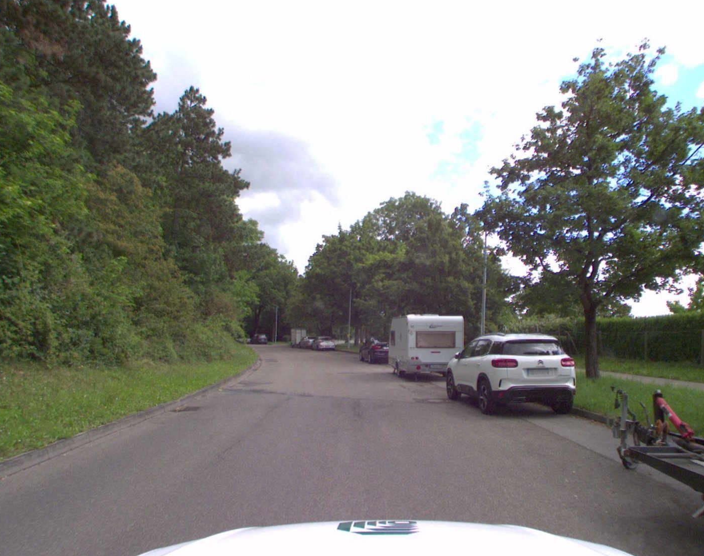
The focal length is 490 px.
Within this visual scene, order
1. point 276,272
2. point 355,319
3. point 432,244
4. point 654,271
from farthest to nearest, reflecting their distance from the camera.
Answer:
point 276,272
point 355,319
point 432,244
point 654,271

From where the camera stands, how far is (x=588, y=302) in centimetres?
1407

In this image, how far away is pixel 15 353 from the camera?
367 inches

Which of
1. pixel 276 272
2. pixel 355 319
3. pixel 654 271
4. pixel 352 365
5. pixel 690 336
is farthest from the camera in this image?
pixel 276 272

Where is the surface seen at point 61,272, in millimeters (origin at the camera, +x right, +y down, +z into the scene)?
(-6405, -62, 11102)

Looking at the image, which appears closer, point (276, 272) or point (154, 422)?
point (154, 422)

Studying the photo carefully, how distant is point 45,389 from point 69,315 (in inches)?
101

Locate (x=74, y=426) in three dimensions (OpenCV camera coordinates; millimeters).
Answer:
(-4252, 2276, 7441)

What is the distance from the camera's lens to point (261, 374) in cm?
2144

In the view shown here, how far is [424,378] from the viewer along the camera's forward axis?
18.5m

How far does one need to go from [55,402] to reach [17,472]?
2836 millimetres

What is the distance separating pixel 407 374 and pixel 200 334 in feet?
29.0

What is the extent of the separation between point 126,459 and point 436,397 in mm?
8515

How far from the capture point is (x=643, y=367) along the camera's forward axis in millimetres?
21177

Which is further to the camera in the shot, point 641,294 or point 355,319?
point 355,319

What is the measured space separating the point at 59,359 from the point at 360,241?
41380 millimetres

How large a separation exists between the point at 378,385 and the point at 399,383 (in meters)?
1.10

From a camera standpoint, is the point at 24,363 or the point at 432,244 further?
the point at 432,244

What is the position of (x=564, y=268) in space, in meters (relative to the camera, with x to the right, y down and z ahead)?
(6.46, -0.26, 14.56)

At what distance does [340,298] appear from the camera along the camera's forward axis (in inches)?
2017

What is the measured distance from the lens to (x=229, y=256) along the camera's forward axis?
2641 cm

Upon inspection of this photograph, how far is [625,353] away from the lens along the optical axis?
79.0ft

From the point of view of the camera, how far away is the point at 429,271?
94.0ft
